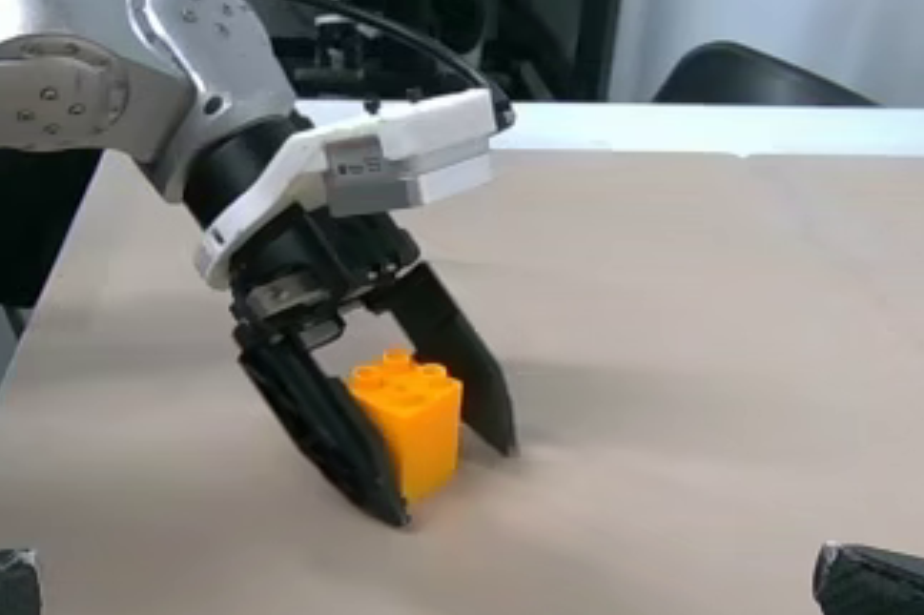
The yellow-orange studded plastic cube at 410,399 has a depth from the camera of 35.3cm.
